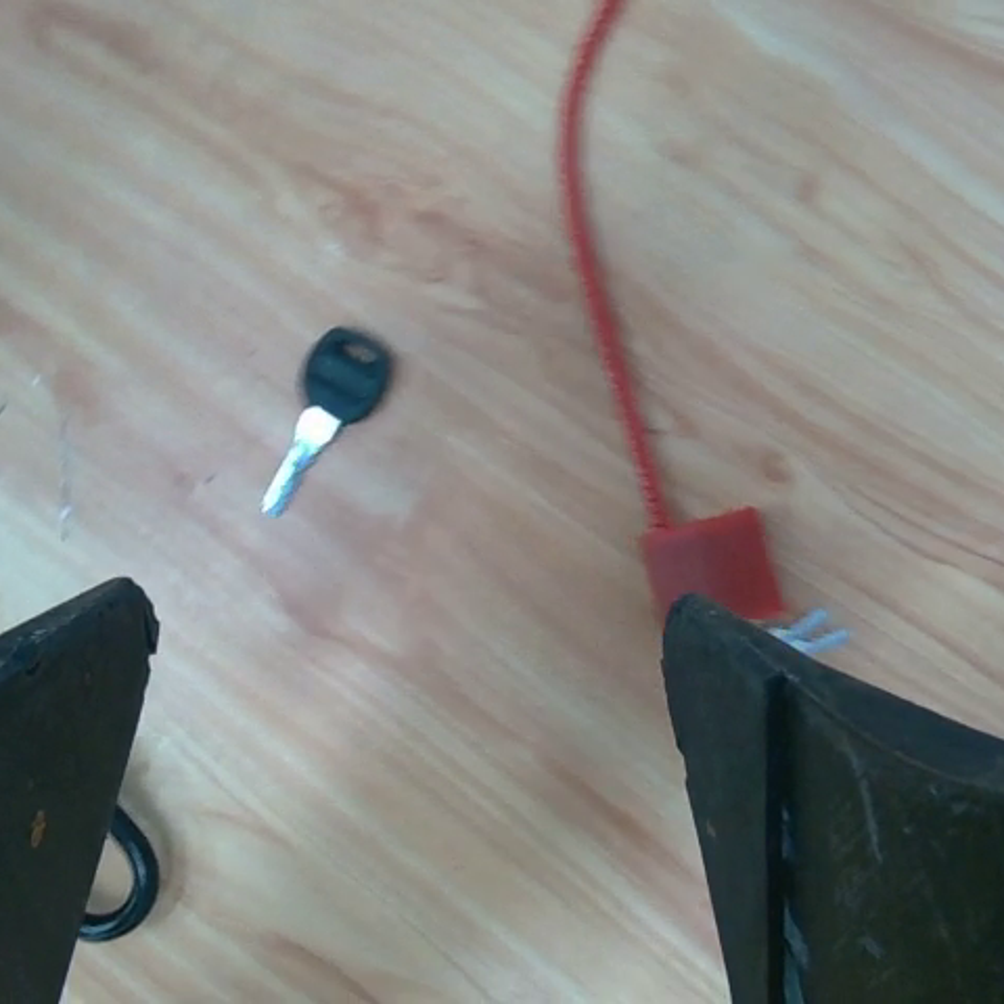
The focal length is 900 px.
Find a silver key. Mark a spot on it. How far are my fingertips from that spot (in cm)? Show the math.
Where the fingertips would meet: pixel (402, 606), depth ≈ 14.9 cm
Silver key: pixel (314, 429), depth ≈ 28.3 cm
Ahead = object depth - fingertip depth = 28.3 - 14.9 = 13.4 cm
Right of the fingertips ≈ -3.3 cm
Down from the fingertips ≈ -3.9 cm
Total distance = √(ahead² + right² + down²) = √(13.4² + (-3.3)² + (-3.9)²) = 14.3 cm
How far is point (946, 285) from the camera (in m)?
0.257
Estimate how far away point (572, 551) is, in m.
0.270
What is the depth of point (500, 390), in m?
0.276
